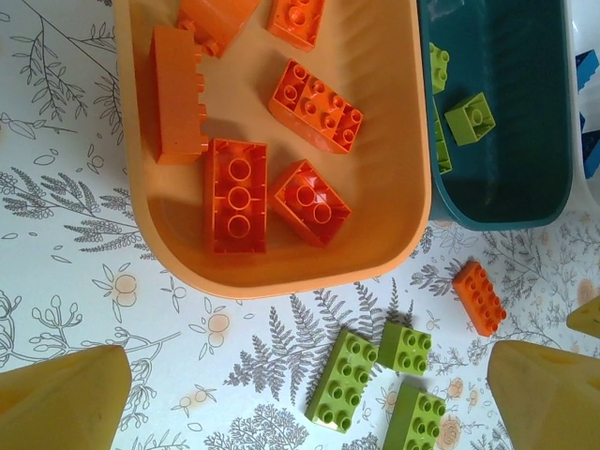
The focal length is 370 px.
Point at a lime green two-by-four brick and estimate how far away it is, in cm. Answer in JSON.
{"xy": [336, 398], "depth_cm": 24.3}
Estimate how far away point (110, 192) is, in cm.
19.6
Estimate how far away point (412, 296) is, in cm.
29.7
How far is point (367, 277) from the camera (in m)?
0.194
